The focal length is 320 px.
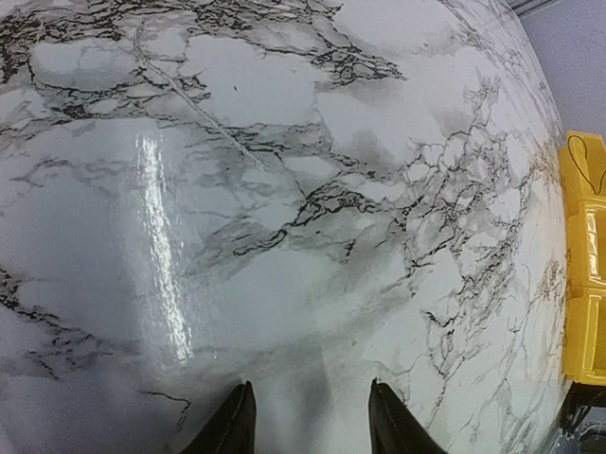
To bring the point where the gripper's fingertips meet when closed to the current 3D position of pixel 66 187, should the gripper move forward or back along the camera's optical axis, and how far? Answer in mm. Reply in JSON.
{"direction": "back", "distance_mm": 18}

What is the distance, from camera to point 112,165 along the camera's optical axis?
83mm

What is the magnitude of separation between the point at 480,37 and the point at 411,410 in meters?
0.361

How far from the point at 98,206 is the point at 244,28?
9.2 cm

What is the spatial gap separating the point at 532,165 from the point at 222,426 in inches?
14.26

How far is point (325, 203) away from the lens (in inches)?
4.87

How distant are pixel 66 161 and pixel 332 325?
0.108 meters

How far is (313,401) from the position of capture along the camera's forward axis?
0.109 m

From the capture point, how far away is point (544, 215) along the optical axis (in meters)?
0.287

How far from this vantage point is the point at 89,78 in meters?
0.080

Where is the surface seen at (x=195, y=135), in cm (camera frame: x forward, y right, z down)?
(9.9, -3.8, -3.3)

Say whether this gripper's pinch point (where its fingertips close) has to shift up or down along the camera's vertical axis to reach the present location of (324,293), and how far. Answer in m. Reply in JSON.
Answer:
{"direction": "up", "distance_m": 0.031}

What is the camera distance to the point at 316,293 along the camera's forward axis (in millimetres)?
116

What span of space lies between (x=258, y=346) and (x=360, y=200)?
73 mm

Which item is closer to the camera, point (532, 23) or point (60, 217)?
point (60, 217)

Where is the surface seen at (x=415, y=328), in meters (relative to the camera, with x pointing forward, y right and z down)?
(0.143, 0.051, 0.046)

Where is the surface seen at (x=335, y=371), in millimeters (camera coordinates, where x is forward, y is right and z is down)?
(116, 10, 53)

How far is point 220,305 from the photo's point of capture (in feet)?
0.317

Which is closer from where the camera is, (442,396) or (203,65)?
(203,65)

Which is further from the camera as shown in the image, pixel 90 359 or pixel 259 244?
pixel 259 244

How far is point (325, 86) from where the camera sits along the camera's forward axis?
13.3cm

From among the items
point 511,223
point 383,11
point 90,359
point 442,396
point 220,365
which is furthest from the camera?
point 511,223

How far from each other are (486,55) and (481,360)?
29.7 centimetres

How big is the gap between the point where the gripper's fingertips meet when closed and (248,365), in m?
0.024

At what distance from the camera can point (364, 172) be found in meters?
0.138

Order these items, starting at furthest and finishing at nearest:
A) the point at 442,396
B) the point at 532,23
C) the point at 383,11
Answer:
the point at 532,23
the point at 383,11
the point at 442,396

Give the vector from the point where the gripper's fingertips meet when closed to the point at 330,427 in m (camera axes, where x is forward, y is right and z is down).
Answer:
(0.019, 0.008, 0.025)
